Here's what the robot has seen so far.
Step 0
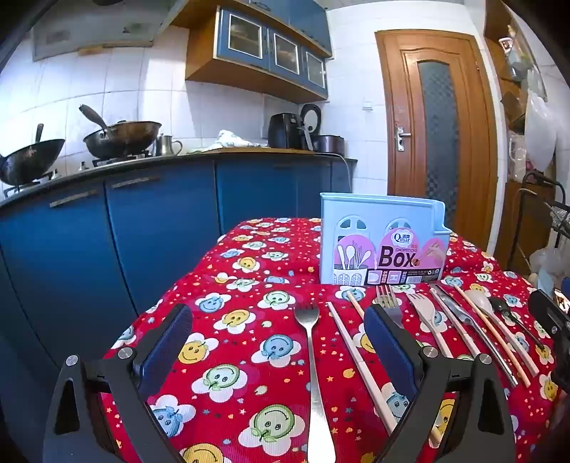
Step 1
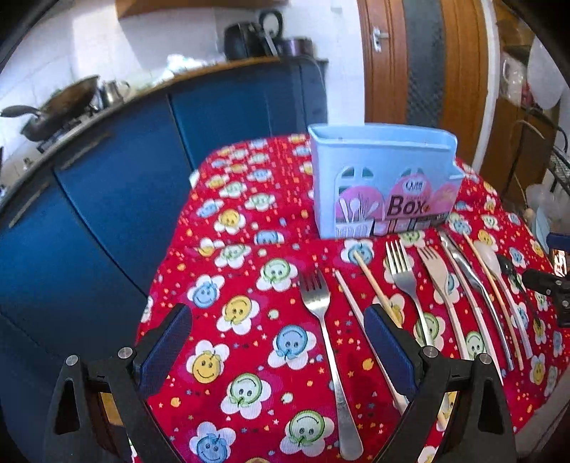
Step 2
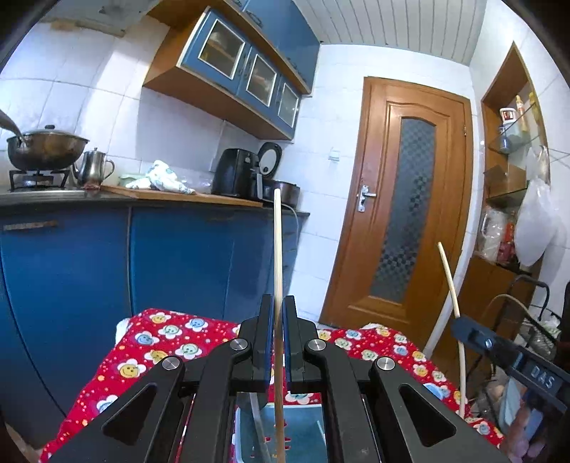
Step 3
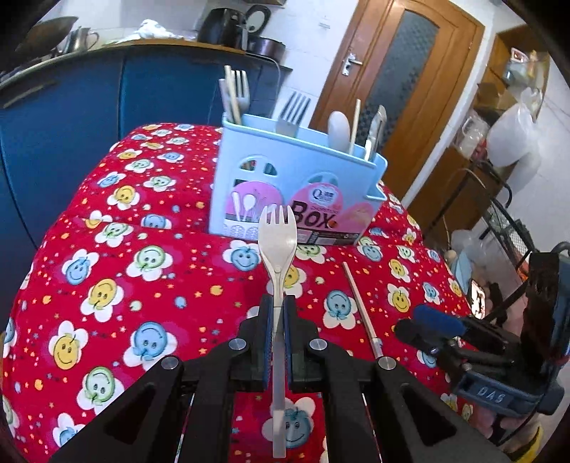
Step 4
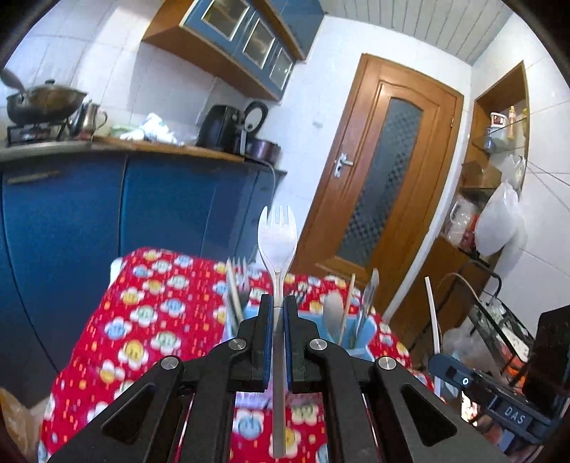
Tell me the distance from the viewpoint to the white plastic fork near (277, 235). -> 0.142m.
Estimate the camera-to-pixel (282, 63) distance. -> 1.184m.
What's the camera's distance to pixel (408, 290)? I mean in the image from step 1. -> 0.176m.
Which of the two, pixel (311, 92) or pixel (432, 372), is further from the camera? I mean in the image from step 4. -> Pixel (311, 92).
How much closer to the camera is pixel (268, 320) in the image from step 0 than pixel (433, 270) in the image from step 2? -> 0.998m.
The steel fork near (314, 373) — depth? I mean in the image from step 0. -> 0.144m.
